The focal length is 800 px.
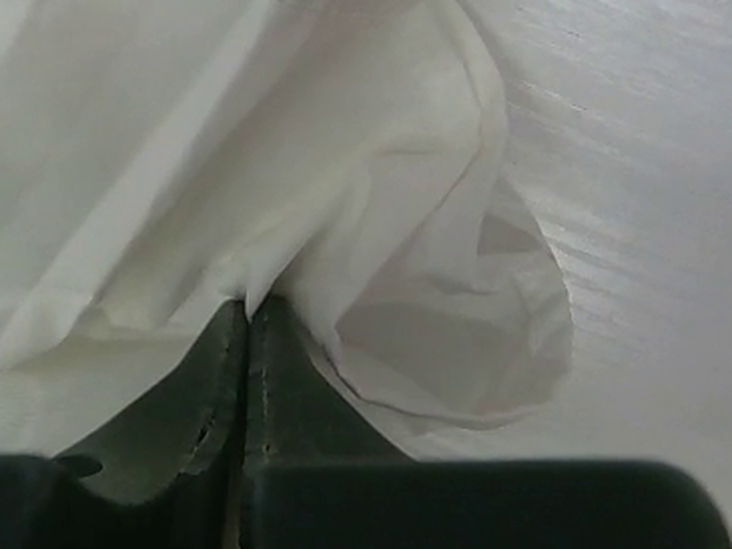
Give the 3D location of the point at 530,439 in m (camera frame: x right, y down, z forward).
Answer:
(0.030, 0.031, 0.154)

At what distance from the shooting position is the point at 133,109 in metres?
0.121

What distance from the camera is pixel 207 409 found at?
9.2 cm

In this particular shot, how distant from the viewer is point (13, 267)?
0.433 ft

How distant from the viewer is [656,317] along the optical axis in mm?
140

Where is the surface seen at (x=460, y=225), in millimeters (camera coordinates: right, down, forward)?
(15, -8, 131)

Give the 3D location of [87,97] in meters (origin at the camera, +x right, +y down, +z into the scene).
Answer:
(-0.044, -0.028, 0.119)

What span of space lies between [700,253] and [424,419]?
0.056 m

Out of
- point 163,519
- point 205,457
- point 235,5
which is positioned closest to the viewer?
point 163,519

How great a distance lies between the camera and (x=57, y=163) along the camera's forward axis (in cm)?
12.3

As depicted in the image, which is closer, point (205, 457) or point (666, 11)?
point (205, 457)

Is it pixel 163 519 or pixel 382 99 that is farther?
pixel 382 99

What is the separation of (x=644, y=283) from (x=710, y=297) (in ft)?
0.036

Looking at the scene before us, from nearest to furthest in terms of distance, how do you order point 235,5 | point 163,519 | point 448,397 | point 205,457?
point 163,519 → point 205,457 → point 235,5 → point 448,397

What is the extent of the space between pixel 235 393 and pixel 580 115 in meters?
0.069

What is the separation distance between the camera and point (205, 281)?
0.439 ft

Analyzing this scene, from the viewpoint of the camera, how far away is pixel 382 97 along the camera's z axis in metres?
0.125

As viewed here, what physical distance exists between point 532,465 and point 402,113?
0.316 feet

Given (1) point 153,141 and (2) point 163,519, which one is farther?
(1) point 153,141

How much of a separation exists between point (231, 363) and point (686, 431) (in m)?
0.088

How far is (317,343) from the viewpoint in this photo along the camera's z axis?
0.137 m

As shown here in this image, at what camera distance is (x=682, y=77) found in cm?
12.1

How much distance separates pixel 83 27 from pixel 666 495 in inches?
4.25
